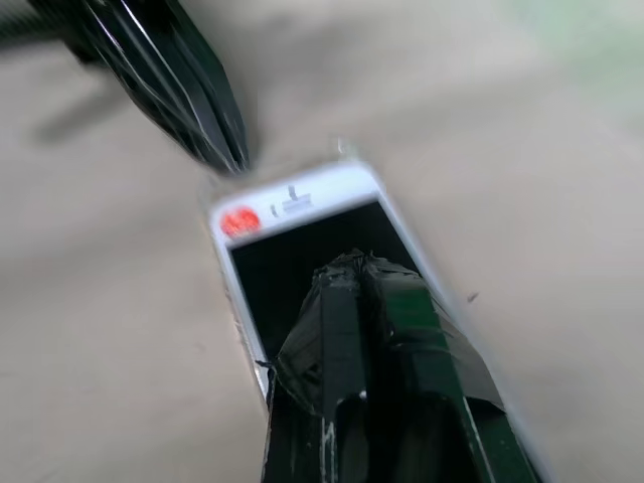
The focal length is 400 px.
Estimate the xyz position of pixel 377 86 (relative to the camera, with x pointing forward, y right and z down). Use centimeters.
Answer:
(15.5, 2.4, -6.1)

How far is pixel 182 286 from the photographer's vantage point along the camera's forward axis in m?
0.125

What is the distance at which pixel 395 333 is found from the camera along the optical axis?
0.205 feet

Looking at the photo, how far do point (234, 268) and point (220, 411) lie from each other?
1.60 inches

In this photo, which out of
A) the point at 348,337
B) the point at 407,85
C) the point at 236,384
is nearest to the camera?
the point at 348,337

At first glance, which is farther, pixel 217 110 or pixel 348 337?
pixel 217 110

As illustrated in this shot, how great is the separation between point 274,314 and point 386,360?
0.058 meters

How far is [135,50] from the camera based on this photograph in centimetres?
12.6

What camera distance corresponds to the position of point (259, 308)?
116 mm

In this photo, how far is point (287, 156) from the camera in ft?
0.464

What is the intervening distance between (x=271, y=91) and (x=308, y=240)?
65 millimetres

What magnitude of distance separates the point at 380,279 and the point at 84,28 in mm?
130

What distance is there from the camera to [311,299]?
7.7 cm

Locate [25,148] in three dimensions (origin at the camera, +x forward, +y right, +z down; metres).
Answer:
(0.145, -0.107, -0.034)

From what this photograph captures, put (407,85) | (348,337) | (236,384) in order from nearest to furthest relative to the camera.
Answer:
(348,337)
(236,384)
(407,85)

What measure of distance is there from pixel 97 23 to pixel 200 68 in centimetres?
3.5

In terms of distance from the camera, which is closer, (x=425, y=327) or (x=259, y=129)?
(x=425, y=327)

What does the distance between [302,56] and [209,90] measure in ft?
0.157

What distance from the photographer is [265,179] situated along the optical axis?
138 millimetres

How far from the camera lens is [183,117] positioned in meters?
0.130

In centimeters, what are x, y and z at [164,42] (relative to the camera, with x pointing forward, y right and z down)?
(12.8, -4.9, -6.4)

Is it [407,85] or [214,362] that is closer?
[214,362]

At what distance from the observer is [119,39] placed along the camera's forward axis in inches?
4.95
